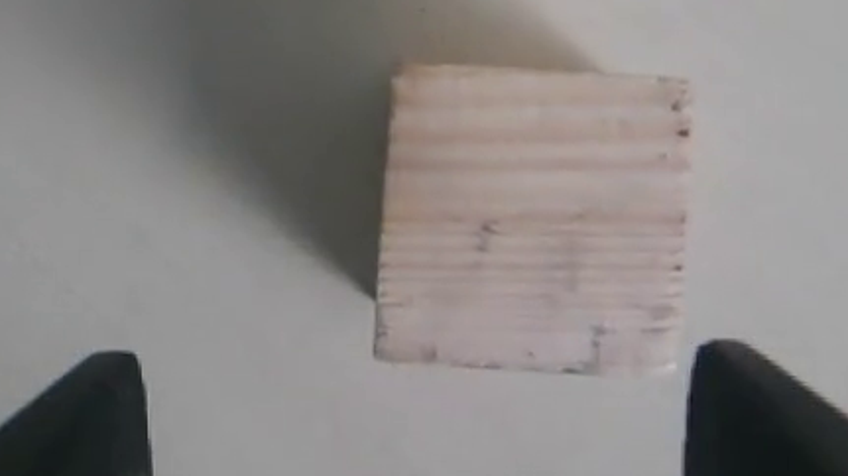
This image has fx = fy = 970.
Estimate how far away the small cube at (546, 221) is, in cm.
16.1
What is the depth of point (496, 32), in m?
0.212
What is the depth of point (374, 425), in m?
0.211
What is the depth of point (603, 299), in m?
0.161
